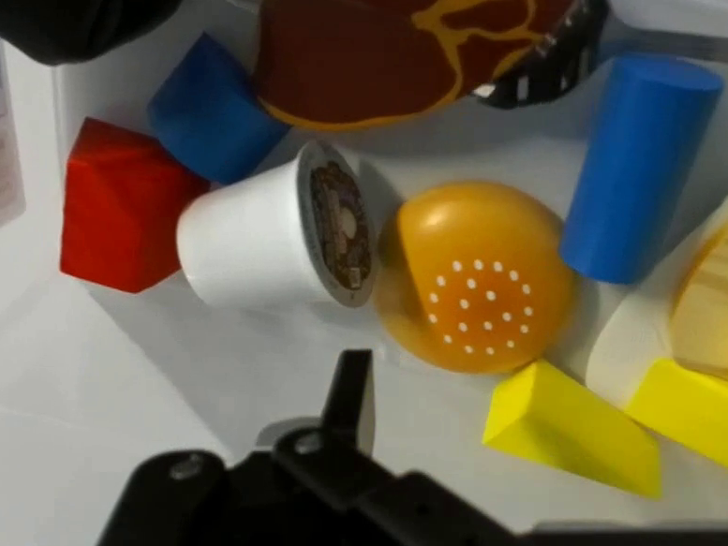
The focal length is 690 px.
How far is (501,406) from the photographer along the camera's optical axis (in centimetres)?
24.0

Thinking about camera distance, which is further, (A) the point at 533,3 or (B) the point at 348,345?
(B) the point at 348,345

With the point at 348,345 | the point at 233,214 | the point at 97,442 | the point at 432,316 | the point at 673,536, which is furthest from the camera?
the point at 97,442

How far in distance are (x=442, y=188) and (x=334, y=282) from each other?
0.160 feet

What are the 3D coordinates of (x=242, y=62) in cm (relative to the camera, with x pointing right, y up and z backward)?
(-3.6, 6.3, -21.1)

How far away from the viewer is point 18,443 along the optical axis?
32.8 cm

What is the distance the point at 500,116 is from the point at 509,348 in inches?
2.99

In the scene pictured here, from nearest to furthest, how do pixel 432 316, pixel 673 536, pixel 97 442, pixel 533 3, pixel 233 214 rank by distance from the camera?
pixel 673 536 < pixel 533 3 < pixel 233 214 < pixel 432 316 < pixel 97 442

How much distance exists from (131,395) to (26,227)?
3.19 inches

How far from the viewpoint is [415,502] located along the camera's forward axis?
0.09 meters

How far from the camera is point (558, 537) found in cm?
9.1

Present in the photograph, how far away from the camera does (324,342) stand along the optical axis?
0.871 ft

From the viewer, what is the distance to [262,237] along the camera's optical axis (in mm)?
194

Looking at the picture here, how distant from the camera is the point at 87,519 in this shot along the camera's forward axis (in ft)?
1.15

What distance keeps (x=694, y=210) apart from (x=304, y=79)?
4.99 inches

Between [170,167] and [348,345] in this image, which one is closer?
[170,167]

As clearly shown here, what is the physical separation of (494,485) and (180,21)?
8.42 inches

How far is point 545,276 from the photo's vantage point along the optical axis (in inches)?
8.46

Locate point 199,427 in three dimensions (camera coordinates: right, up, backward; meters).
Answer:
(-0.070, -0.067, -0.302)

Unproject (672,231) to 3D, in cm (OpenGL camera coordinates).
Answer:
(10.0, 1.4, -21.6)

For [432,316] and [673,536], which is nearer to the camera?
[673,536]

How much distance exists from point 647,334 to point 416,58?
0.416 ft

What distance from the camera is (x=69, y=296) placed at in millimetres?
277
